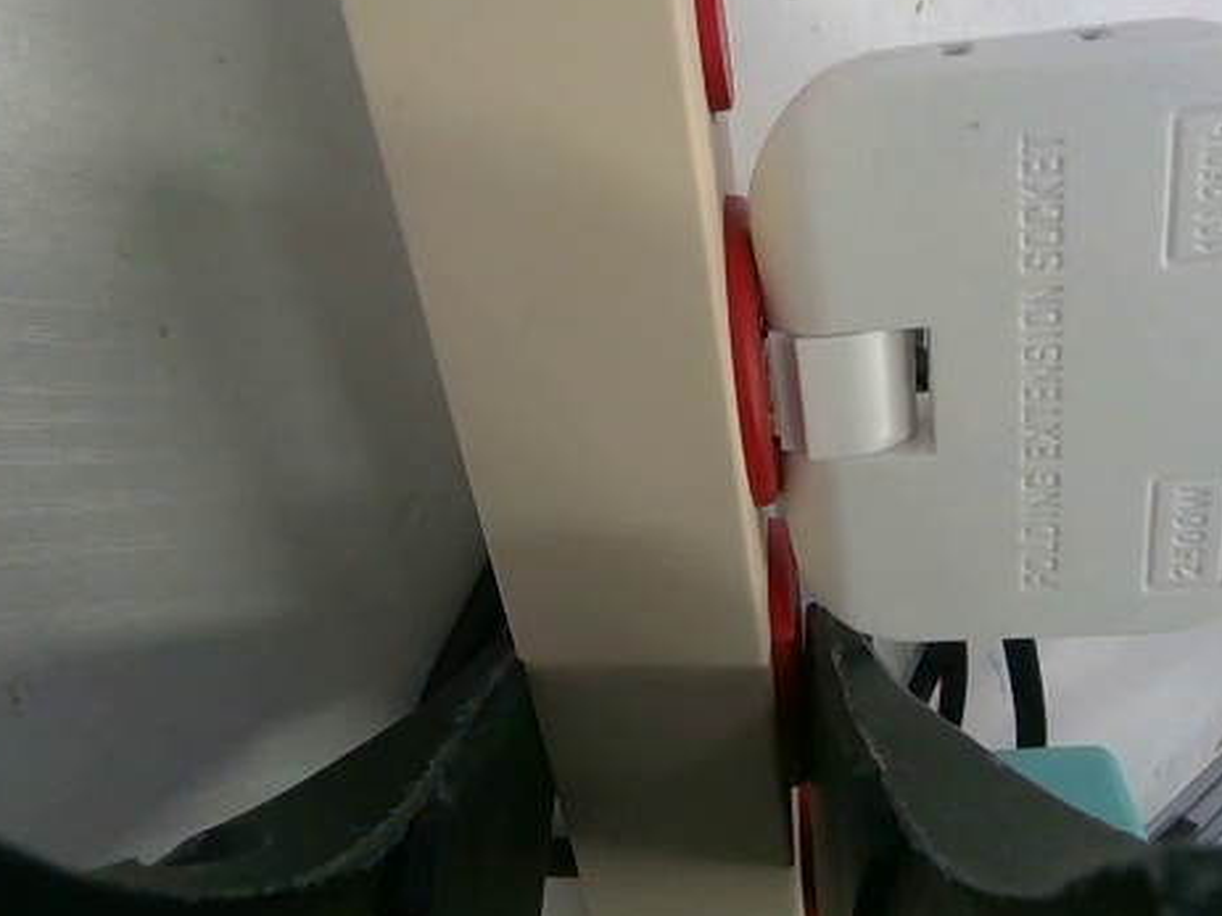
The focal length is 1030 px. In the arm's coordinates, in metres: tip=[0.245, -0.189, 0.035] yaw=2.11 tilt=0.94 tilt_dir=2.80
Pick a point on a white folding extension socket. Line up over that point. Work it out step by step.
White folding extension socket: pixel (1099, 217)
Where the gripper would land: (535, 554)
Gap right in the image ~ 0.001 m
Gap up in the image ~ 0.060 m
Image right, in the arm's axes = (cos(yaw), sin(yaw)) = (cos(2.11), sin(2.11)) = (-0.513, 0.858)
Image up, in the arm's axes = (-sin(yaw), cos(yaw)) = (-0.858, -0.513)
Move = gap right * image right + gap up * image up = 0.001 * (-0.513, 0.858) + 0.060 * (-0.858, -0.513) = (-0.052, -0.030) m
New position = tip + move = (0.245, -0.189) + (-0.052, -0.030) = (0.193, -0.219) m
Distance to move = sqrt((-0.052)**2 + (-0.030)**2) = 0.060 m
Lined up already (within 0.02 m)? 0.060 >= 0.02, so no
